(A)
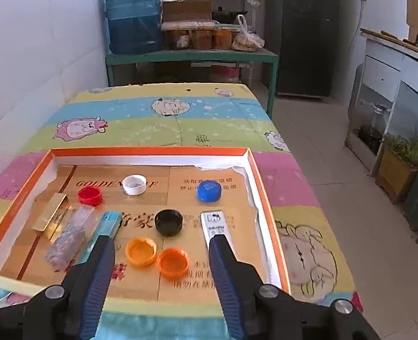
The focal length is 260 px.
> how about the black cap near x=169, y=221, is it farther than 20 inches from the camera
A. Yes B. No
B. No
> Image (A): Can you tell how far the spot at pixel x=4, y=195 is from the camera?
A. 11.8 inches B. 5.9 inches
A. 11.8 inches
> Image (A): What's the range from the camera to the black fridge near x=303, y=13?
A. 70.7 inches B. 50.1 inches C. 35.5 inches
A. 70.7 inches
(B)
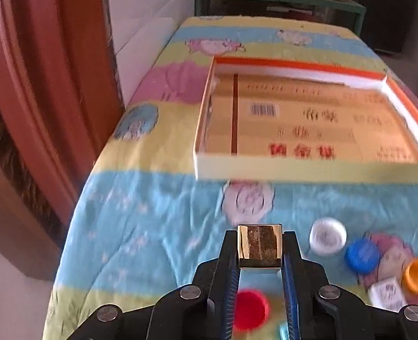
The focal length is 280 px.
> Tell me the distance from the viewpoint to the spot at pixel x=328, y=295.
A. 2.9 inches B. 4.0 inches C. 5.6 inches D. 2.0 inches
A. 2.9 inches
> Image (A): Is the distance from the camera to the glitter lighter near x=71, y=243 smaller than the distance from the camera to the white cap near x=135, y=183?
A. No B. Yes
B. Yes
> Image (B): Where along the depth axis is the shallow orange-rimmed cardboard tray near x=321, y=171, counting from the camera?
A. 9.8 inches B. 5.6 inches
A. 9.8 inches
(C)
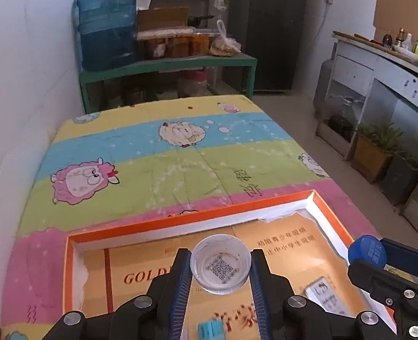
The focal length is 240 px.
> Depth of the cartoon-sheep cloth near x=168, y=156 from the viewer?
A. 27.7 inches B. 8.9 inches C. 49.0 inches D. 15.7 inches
D. 15.7 inches
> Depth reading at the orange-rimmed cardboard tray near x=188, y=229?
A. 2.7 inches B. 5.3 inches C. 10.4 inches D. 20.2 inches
C. 10.4 inches
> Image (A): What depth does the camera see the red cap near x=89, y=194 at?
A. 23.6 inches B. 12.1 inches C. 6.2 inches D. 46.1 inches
B. 12.1 inches
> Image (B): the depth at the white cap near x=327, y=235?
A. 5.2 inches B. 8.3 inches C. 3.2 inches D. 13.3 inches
B. 8.3 inches
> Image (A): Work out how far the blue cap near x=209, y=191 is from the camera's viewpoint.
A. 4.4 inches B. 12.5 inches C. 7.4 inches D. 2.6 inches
B. 12.5 inches
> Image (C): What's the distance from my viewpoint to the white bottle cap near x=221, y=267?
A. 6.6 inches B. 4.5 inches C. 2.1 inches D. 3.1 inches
B. 4.5 inches
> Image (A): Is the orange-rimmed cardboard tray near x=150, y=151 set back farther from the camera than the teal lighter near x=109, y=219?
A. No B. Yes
B. Yes
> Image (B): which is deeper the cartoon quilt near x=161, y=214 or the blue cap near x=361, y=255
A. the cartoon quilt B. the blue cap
A. the cartoon quilt
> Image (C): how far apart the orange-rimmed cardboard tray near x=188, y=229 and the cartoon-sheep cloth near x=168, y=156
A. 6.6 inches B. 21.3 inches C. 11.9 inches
A. 6.6 inches
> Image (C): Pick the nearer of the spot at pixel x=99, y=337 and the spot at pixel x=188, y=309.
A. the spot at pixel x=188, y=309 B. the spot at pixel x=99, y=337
B. the spot at pixel x=99, y=337
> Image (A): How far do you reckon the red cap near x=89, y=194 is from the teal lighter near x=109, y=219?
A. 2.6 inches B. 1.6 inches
A. 2.6 inches
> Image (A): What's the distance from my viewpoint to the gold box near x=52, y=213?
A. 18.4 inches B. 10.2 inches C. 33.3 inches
B. 10.2 inches
